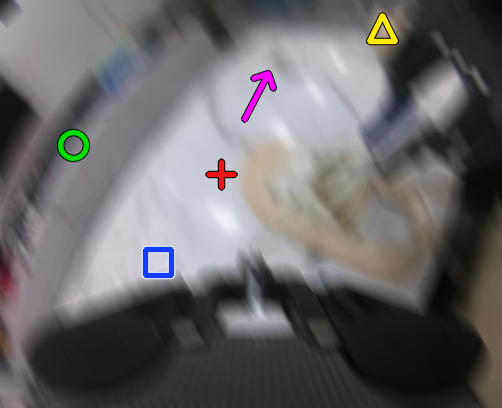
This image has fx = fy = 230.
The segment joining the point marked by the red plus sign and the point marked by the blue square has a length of 0.178m.
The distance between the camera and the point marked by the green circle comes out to 1.184m.
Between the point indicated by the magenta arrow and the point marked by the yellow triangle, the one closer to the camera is the point marked by the yellow triangle.
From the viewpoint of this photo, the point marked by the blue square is 0.352m away.
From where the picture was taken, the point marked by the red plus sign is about 0.376m away.
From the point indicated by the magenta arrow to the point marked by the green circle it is 1.465m.
